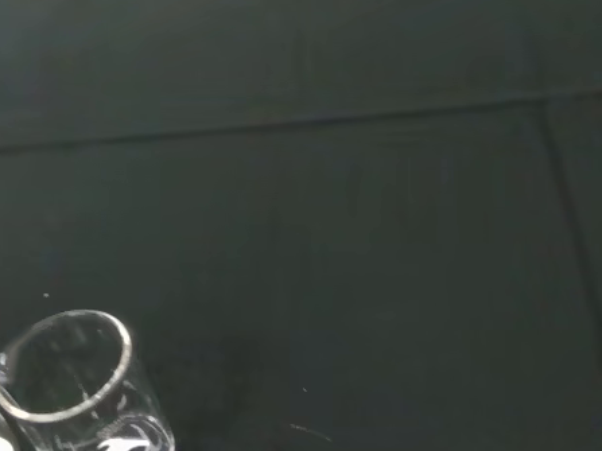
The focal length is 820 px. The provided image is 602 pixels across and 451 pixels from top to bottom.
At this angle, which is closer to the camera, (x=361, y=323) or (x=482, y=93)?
(x=361, y=323)

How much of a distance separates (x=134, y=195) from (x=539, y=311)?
0.325 meters

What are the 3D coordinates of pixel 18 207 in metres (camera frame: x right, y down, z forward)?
(-0.223, -0.014, 0.666)

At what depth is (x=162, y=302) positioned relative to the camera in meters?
0.564

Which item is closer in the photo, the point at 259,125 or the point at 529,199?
the point at 529,199

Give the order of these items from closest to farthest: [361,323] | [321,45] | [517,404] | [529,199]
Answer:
[517,404]
[361,323]
[529,199]
[321,45]

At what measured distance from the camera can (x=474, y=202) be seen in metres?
0.584

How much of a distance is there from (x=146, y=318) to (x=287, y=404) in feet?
0.413

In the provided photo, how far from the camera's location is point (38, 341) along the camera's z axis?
44.2cm

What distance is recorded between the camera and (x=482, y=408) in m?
0.463

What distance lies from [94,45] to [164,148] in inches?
8.25

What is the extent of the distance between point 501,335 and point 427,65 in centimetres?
30.6

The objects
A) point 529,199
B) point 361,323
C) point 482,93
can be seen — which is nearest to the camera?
point 361,323

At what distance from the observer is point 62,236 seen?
0.632 m

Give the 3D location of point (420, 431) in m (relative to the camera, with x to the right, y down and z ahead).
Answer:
(0.067, 0.115, 0.459)

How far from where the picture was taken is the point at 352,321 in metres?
0.524

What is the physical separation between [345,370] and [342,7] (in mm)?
442

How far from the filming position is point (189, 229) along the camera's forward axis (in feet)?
2.014

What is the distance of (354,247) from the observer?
571 mm

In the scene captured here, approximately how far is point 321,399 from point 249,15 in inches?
18.60

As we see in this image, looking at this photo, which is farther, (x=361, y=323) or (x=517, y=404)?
(x=361, y=323)

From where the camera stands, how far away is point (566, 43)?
27.94 inches

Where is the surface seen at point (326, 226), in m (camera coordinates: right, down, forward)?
(0.018, 0.001, 0.592)
